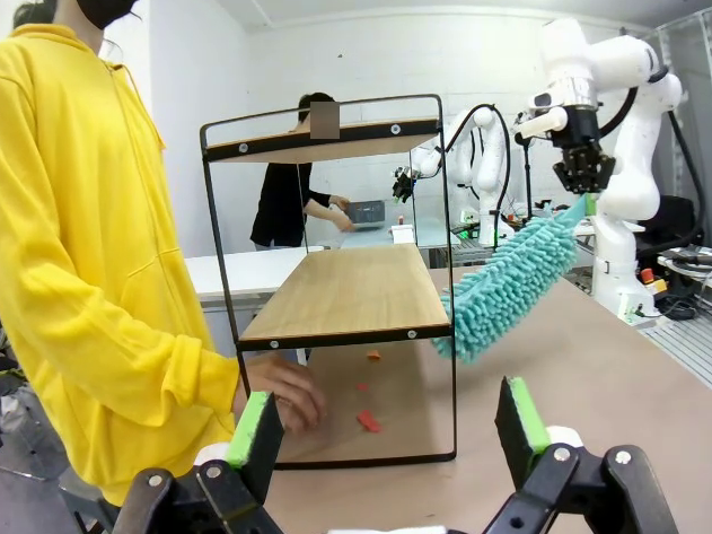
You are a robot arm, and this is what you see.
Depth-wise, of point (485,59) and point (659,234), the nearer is point (659,234).
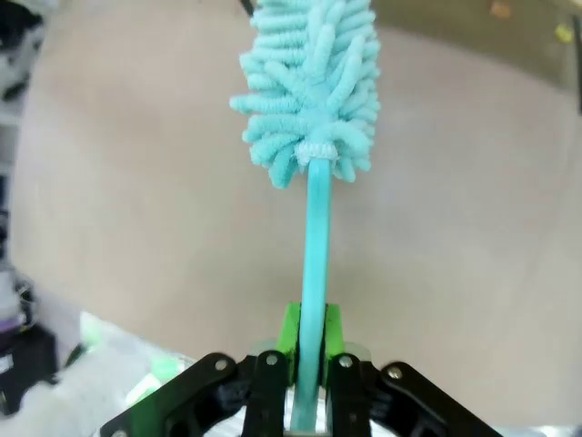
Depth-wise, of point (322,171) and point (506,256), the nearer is point (322,171).
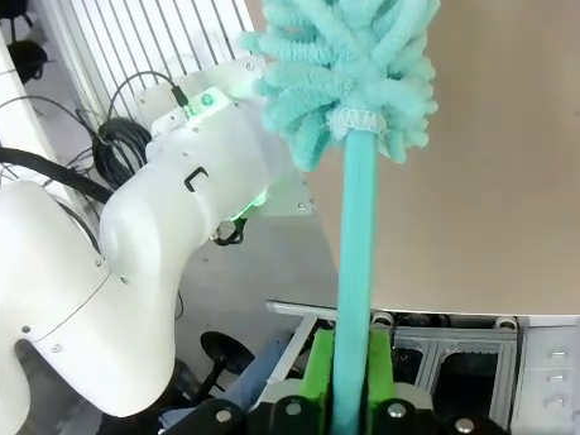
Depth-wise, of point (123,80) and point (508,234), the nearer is point (508,234).
